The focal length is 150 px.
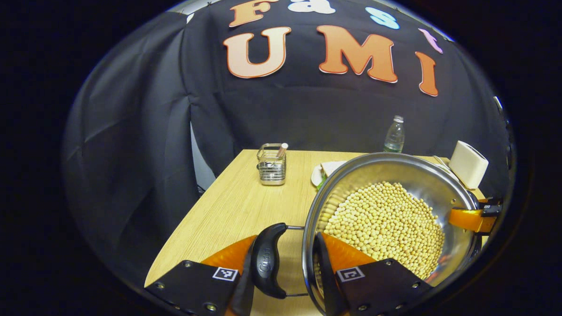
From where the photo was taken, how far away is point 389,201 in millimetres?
170

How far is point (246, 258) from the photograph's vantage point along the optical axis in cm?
8.4

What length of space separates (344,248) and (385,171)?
16.0 cm

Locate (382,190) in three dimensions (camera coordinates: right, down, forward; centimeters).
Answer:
(15.7, 5.6, 19.1)

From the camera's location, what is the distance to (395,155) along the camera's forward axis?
7.19 inches

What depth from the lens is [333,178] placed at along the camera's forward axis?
16.2cm

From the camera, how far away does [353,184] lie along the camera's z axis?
0.188 metres

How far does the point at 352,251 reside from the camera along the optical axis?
86mm

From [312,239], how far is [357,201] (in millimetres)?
105

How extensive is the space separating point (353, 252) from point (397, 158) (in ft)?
0.584

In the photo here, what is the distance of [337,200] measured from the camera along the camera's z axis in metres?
0.174

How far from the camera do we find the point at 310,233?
114 millimetres

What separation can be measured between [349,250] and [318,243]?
29 mm

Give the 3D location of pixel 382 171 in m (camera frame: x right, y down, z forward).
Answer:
(0.155, 0.022, 0.193)

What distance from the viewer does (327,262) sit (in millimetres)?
77

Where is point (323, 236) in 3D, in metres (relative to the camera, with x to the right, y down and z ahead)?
(0.038, 0.081, 0.116)

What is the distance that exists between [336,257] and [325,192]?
0.261ft
